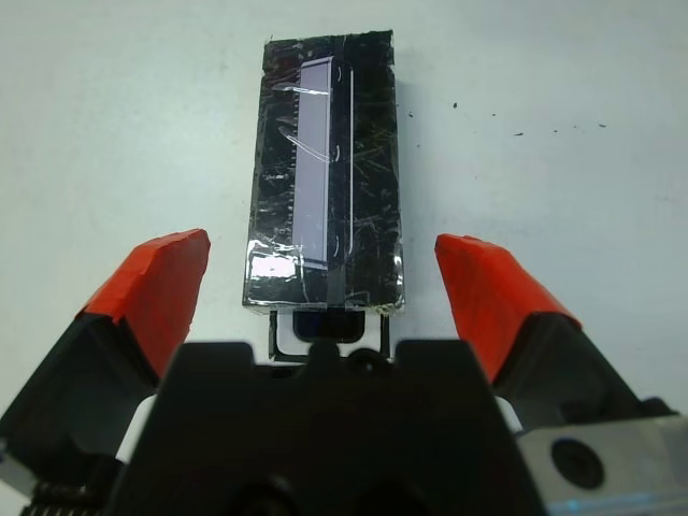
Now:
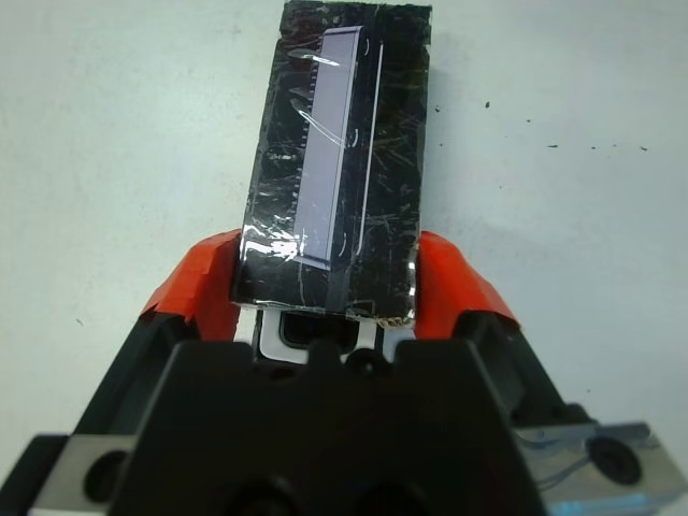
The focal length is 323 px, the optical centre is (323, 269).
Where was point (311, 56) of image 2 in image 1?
[291, 88]
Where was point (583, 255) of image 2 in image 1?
[559, 228]
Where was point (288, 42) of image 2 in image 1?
[271, 78]
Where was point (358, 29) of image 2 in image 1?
[330, 59]
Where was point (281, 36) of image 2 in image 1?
[264, 73]
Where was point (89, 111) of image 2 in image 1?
[98, 153]
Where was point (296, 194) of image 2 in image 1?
[291, 207]
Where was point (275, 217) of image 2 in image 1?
[275, 229]
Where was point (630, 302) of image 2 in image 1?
[608, 266]
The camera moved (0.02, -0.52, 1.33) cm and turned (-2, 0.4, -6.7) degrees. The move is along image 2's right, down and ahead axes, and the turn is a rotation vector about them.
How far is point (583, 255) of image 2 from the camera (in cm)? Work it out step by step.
In image 1: (559, 228)
Lens distortion: small
With the camera's turn undone = (559, 228) rotated by (2, -0.4, 6.7) degrees = (560, 244)
Shift in x = 560 − 583 = -23 px
Pixels from centre = 560 − 323 = 237 px
Depth = (focal length × move right − pixels from centre × move ahead) / shift = (323 × 0.02 − 237 × 1.33) / (-23) = (6.46 − 315.21) / (-23) = -308.75 / (-23) = 13.4 cm
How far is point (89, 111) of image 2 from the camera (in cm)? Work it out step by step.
In image 1: (98, 153)
Lens distortion: small
With the camera's turn undone = (98, 153) rotated by (2, -0.4, 6.7) degrees = (107, 113)
Shift in x = 107 − 89 = 18 px
Pixels from centre = 107 − 323 = -216 px
Depth = (focal length × move right − pixels from centre × move ahead) / shift = (323 × 0.02 − (-216) × 1.33) / 18 = (6.46 − (-287.28)) / 18 = 293.74 / 18 = 16.3 cm
